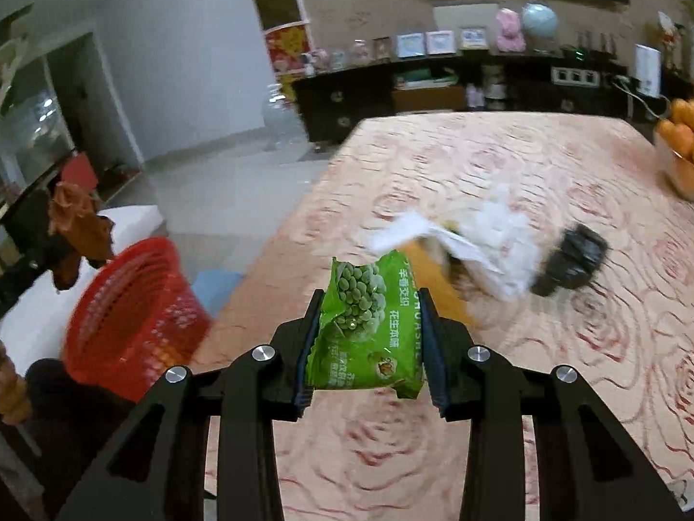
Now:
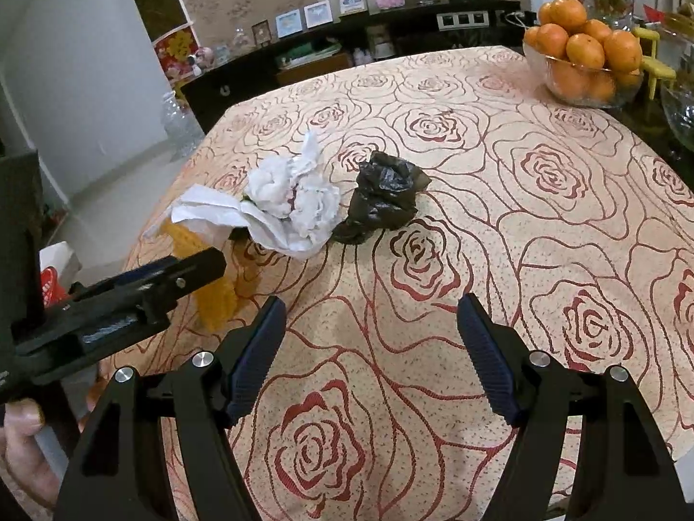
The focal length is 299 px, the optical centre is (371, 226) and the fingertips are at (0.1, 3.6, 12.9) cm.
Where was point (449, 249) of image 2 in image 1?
[612, 312]
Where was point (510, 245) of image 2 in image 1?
[649, 315]
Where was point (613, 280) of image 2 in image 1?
out of view
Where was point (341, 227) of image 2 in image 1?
[539, 281]
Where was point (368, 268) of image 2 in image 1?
[555, 318]
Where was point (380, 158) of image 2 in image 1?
[585, 232]
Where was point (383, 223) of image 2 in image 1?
[571, 283]
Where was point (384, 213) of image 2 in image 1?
[578, 276]
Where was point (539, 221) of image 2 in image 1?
[666, 299]
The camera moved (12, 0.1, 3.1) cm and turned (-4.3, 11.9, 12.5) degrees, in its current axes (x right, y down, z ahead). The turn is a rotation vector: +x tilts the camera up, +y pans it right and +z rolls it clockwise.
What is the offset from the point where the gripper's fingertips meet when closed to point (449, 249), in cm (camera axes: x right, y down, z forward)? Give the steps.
Match in image 1: (612, 312)
Lens distortion: too large to triangulate
Depth by eye ~ 19.8 cm
Right of the camera ~ 5.3 cm
Down from the camera ~ 1.6 cm
Offset = (right, down, depth) - fingertips = (5.3, 1.6, 19.8) - (0.1, 3.6, 12.9) = (5.2, -2.0, 6.9) cm
Is that point where the fingertips would close? no
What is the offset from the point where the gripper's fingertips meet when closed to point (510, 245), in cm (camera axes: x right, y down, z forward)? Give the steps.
Match in image 1: (649, 315)
Lens distortion: too large to triangulate
Depth by eye ~ 18.7 cm
Right of the camera ~ 9.4 cm
Down from the camera ~ 1.3 cm
Offset = (right, down, depth) - fingertips = (9.4, 1.3, 18.7) - (0.1, 3.6, 12.9) = (9.3, -2.3, 5.8) cm
Is that point where the fingertips would close? no
